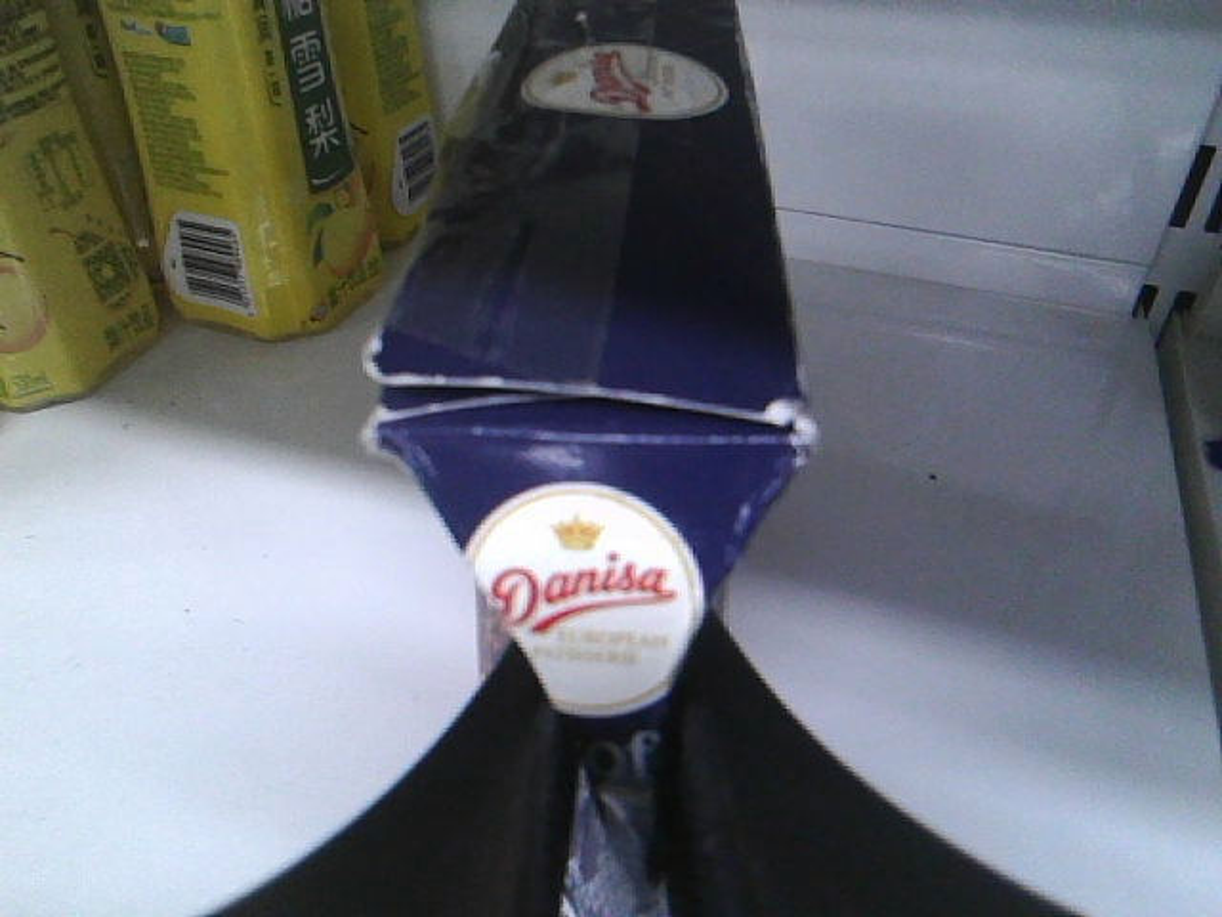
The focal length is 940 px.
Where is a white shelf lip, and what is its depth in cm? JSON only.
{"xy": [1079, 281], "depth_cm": 33.4}
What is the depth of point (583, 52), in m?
0.143
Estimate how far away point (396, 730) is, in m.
0.193
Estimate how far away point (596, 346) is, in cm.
8.7
